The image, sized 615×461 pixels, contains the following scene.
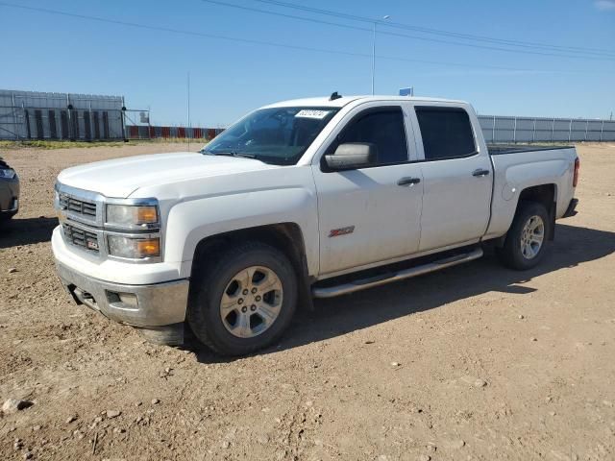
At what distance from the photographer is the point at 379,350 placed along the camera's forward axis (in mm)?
4129

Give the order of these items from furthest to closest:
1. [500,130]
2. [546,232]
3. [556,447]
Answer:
[500,130] > [546,232] > [556,447]

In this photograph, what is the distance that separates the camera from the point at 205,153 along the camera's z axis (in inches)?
199

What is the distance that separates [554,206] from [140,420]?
5.48 metres

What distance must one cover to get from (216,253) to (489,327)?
8.01 feet

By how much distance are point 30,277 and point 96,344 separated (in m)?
2.14

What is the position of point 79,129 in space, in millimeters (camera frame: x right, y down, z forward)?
(-16795, -7460, 39062)

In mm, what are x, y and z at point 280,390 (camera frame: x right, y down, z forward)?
(-181, 1057, 3508)

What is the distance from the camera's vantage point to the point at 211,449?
287 cm

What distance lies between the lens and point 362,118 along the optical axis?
4715 mm

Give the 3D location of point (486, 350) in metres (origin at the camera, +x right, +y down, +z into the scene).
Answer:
(1.40, 0.93, 4.15)

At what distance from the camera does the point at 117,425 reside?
3.08 m

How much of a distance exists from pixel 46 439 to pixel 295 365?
166 cm

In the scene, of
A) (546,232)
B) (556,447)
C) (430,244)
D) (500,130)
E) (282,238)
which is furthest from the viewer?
(500,130)

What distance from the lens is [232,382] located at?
3611 mm

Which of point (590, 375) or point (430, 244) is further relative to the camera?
point (430, 244)

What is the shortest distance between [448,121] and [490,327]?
7.03 feet

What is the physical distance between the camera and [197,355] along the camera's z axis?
404cm

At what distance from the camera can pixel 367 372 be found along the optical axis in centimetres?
377

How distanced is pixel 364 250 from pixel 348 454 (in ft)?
6.80

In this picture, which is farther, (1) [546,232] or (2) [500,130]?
(2) [500,130]

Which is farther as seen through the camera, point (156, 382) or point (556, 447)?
point (156, 382)

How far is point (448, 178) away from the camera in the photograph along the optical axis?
513 cm
